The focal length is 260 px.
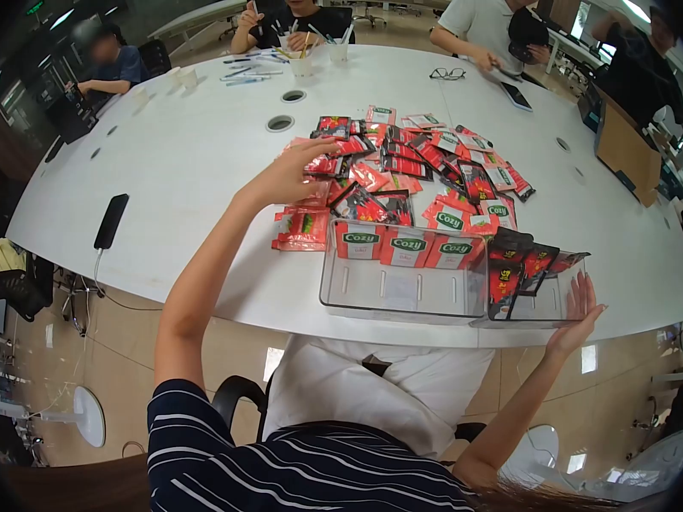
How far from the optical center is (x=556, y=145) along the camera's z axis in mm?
603

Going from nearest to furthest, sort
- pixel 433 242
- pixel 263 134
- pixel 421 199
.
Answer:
pixel 433 242 < pixel 421 199 < pixel 263 134

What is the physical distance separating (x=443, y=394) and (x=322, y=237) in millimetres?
425

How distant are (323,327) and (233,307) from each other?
13.6cm

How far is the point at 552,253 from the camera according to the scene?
30.1cm

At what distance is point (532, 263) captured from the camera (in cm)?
31.6

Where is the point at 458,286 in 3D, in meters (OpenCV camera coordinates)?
(0.176, 0.046, 0.364)

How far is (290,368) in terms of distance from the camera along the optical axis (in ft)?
1.658

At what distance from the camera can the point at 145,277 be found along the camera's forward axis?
0.374 metres

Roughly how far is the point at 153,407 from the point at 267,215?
34.2cm

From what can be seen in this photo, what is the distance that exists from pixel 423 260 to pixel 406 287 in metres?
0.046

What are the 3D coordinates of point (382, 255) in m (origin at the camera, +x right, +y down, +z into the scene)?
(0.057, -0.001, 0.363)

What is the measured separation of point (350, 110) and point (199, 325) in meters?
0.536

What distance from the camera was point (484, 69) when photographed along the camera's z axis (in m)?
0.625

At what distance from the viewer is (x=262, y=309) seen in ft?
1.165

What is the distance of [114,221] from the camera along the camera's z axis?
43.4cm

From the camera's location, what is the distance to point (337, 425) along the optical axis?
1.428 feet

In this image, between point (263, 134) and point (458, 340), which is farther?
point (263, 134)

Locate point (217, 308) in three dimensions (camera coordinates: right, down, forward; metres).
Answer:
(-0.186, 0.080, 0.358)

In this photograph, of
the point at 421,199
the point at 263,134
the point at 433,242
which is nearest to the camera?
the point at 433,242

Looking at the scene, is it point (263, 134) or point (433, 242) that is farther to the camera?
point (263, 134)

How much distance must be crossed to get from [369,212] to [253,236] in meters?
0.190

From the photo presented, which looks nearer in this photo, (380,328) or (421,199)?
(380,328)
